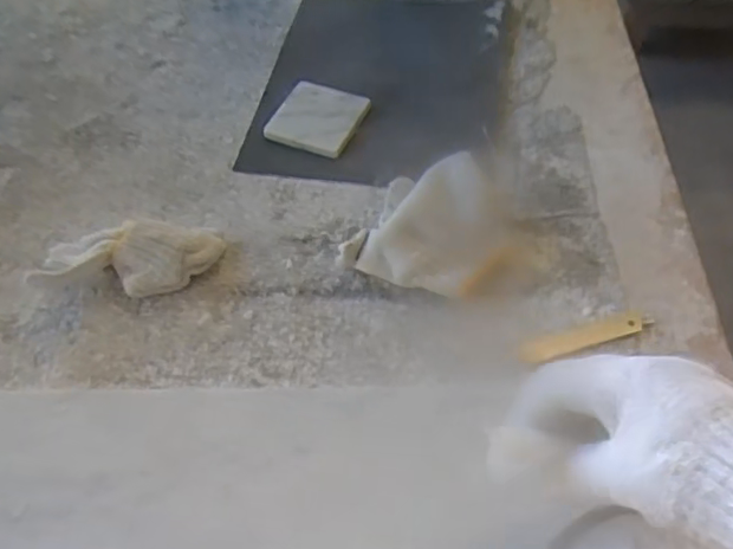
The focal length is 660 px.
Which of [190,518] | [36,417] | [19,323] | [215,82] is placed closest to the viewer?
[190,518]

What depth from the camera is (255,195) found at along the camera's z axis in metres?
0.580

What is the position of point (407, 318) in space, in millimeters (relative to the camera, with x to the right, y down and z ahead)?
(31, 34, 503)

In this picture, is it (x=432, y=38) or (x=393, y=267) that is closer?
(x=393, y=267)

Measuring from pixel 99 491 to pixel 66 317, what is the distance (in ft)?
0.503

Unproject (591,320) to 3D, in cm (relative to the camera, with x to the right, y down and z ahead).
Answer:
(16.7, 3.4, 48.9)

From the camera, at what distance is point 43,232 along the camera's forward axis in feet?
1.864

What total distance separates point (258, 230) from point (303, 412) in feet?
0.567

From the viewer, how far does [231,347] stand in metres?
0.497

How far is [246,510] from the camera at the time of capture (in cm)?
41.7

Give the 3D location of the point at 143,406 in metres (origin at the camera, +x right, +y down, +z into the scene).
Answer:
(-0.158, 0.094, 0.468)

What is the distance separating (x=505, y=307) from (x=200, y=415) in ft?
0.775

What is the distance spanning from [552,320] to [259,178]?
28.2 cm

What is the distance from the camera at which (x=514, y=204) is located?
54.6 cm

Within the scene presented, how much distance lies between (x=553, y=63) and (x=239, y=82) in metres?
0.316

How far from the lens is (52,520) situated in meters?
0.416

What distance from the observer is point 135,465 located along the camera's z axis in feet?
1.447

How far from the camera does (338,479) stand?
1.411 ft

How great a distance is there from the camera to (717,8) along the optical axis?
162.1 cm

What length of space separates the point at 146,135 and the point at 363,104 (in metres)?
0.212

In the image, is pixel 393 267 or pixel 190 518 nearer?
pixel 190 518

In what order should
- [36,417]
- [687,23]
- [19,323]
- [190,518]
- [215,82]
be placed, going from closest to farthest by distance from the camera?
[190,518]
[36,417]
[19,323]
[215,82]
[687,23]

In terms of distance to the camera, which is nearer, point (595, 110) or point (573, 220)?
point (573, 220)
